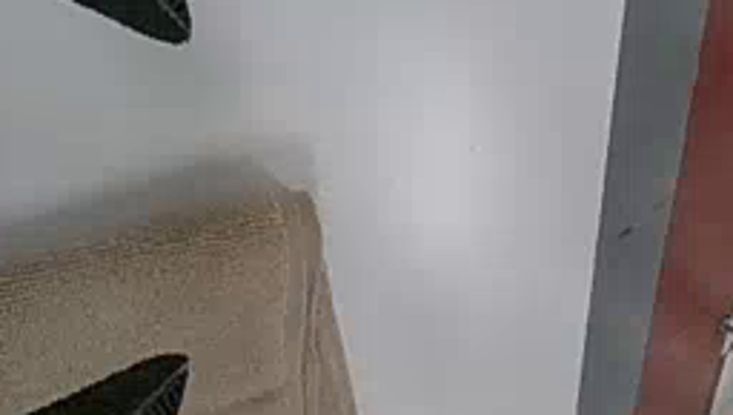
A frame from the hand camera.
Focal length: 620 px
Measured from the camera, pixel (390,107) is 32 centimeters away.
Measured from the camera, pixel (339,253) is 34 centimeters away.
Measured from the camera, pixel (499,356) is 47 centimeters away.
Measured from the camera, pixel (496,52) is 35 centimeters away.
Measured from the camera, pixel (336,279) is 35 centimeters away.
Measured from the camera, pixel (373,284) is 37 centimeters away.
